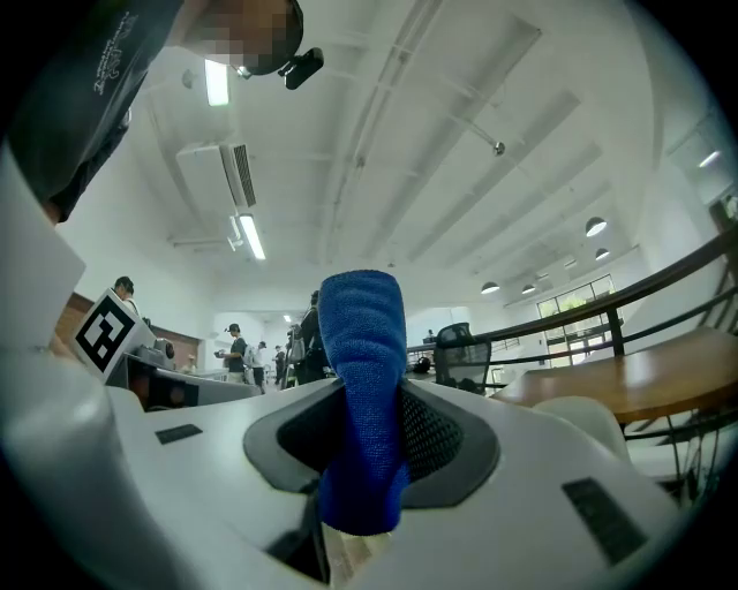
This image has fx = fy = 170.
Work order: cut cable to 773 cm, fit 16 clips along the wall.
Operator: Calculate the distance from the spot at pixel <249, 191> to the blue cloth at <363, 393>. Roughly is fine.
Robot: About 2.4 m.
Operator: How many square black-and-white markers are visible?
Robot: Just one
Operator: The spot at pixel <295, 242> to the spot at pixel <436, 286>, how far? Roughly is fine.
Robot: About 4.3 m.
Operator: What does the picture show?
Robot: A fisheye view from a gripper holding a fabric item in a large white room, with people in the background and a wooden table on the right.
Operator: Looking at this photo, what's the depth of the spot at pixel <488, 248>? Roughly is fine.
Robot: About 4.4 m.
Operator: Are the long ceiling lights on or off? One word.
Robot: On
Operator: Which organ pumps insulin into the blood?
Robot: The pancreas releases insulin into the blood.
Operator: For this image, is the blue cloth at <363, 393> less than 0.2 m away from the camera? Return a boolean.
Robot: True
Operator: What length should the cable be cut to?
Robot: The cable should be cut to 773 cm.
